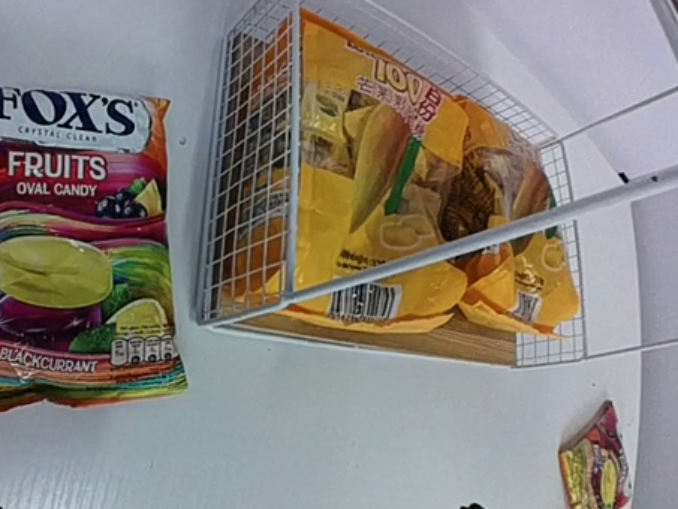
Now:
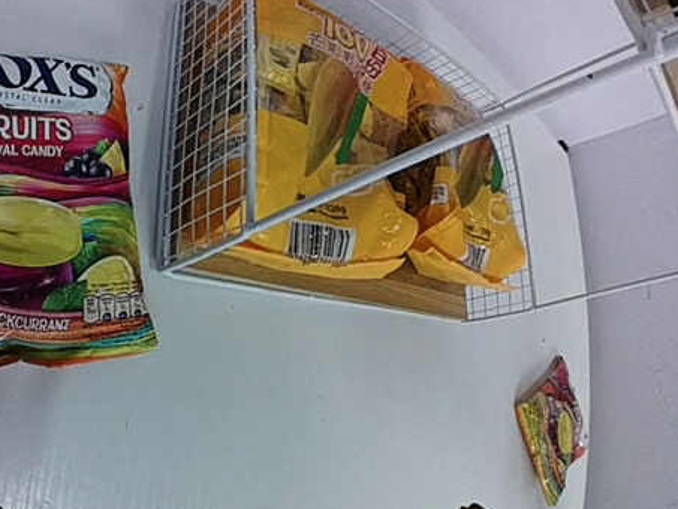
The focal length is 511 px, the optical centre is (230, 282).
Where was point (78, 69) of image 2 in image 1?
[115, 105]
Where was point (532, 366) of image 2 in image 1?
[579, 412]
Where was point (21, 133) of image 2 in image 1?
[54, 172]
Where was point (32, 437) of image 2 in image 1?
[55, 472]
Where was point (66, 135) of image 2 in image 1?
[100, 174]
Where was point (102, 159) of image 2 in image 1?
[137, 199]
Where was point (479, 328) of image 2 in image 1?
[528, 375]
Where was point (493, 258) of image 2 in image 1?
[545, 307]
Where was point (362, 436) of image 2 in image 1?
[396, 484]
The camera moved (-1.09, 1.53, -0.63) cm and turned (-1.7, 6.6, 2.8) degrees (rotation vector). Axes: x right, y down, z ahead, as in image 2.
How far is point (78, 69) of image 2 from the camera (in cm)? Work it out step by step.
Match in image 1: (115, 105)
Lens distortion: too large to triangulate
Depth by eye ≈ 22.6 cm
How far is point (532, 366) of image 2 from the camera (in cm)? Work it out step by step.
Match in image 1: (579, 412)
Lens distortion: too large to triangulate
Depth by eye ≈ 51.9 cm
